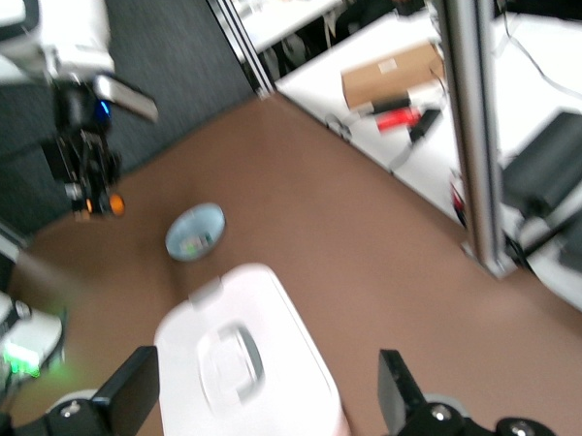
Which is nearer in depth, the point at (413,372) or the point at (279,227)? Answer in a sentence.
The point at (413,372) is nearer the lens.
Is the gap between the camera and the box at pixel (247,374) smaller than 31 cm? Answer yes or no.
No
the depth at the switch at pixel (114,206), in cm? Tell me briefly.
Estimated at 54.2 cm.
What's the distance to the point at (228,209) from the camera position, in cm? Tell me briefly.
108.0 cm or so.
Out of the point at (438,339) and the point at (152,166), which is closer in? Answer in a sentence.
The point at (438,339) is in front.
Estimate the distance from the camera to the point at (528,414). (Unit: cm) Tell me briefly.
48.3 cm or so.
